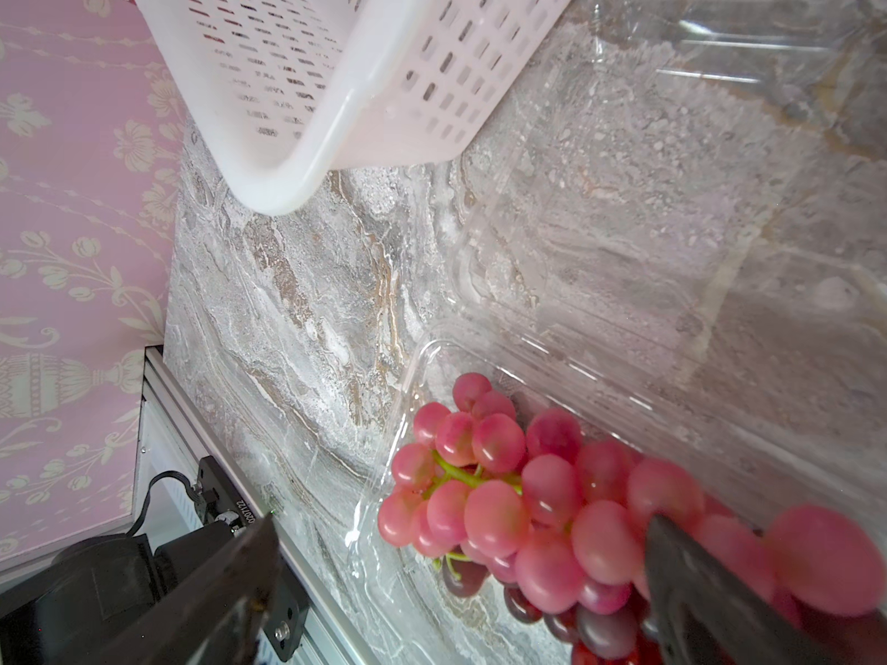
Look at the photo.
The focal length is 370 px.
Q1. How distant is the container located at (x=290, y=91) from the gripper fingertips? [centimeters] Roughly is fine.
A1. 19 cm

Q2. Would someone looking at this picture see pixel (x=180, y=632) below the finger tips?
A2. yes

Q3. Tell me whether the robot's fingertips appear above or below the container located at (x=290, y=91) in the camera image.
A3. below

